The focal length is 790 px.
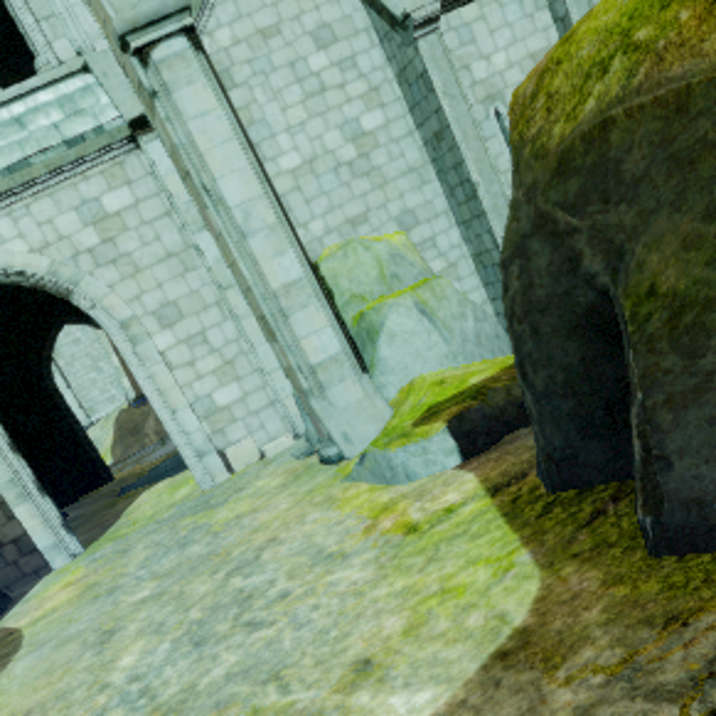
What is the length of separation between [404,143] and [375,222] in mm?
1664

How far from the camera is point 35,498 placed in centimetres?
1397

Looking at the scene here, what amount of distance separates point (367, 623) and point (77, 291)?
10.4 metres

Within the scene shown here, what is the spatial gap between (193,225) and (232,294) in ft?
4.15

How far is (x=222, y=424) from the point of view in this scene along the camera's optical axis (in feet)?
48.3

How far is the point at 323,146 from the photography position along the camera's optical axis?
16763mm

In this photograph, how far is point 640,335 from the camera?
438 centimetres

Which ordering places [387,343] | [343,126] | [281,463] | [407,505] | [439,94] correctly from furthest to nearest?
[343,126], [439,94], [281,463], [387,343], [407,505]

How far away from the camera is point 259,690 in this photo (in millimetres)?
5135

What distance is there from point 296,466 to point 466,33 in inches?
363

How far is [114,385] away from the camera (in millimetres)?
49534

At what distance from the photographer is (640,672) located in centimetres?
336

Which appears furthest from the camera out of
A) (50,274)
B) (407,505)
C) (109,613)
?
(50,274)

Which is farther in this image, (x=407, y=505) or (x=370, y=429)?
(x=370, y=429)

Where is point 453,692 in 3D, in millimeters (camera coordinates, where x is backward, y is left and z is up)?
(-3946, -515, -1797)

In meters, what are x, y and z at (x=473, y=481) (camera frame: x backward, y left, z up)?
(-7.32, -1.10, -1.18)

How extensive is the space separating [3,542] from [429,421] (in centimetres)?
910

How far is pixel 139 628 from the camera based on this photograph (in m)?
7.94

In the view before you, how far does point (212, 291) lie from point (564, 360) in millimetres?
9925

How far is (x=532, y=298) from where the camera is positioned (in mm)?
5874

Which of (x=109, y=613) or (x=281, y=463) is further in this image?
(x=281, y=463)

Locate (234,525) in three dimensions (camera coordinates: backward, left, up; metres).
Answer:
(-10.39, 1.63, -2.26)

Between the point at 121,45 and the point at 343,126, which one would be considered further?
the point at 343,126
